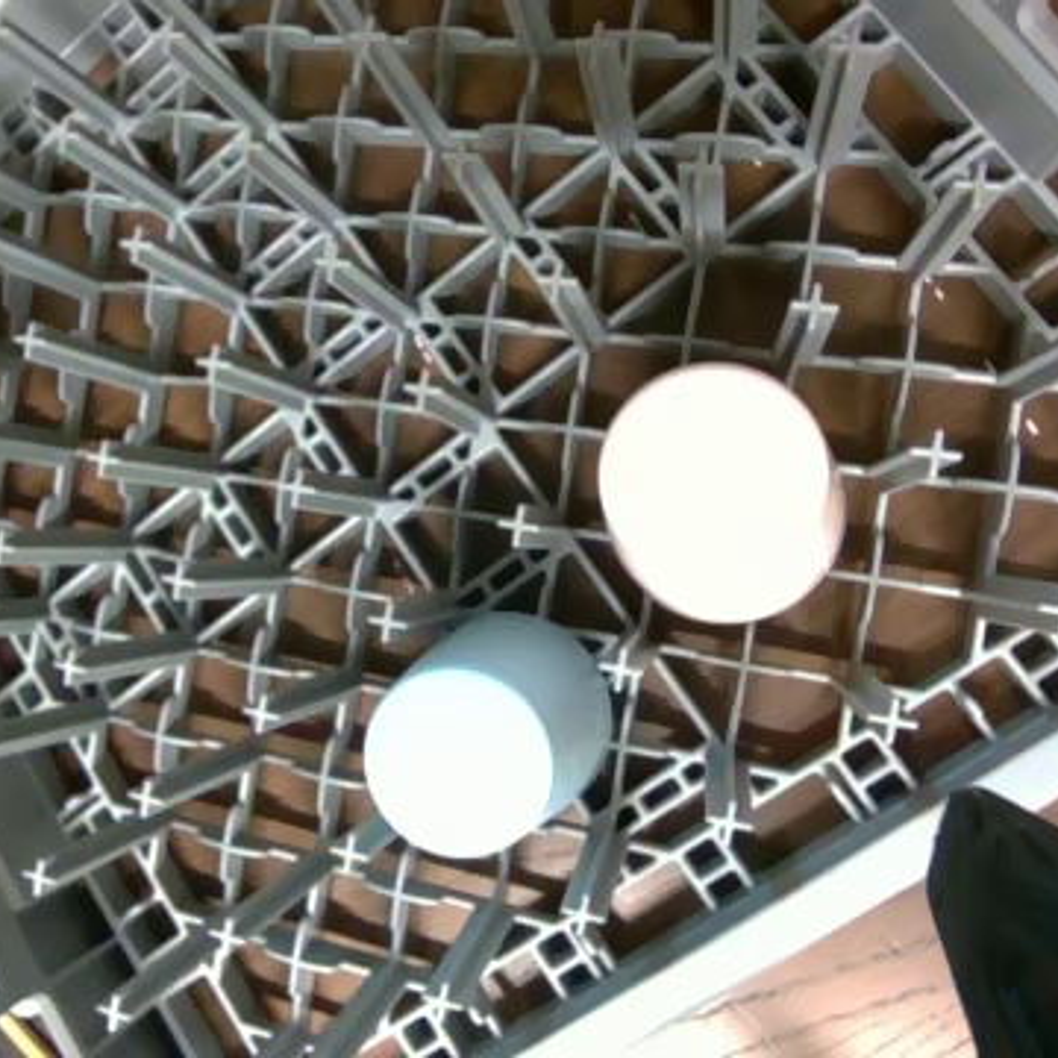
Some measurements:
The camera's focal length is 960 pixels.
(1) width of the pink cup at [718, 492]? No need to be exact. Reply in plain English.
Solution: About 58 millimeters across.
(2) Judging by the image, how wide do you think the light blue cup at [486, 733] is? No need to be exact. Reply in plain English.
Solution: My estimate is 59 millimeters.
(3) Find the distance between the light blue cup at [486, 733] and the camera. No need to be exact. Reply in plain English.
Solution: I'd estimate 276 millimeters.
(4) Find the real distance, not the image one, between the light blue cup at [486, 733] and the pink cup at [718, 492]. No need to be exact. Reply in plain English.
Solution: About 96 millimeters apart.
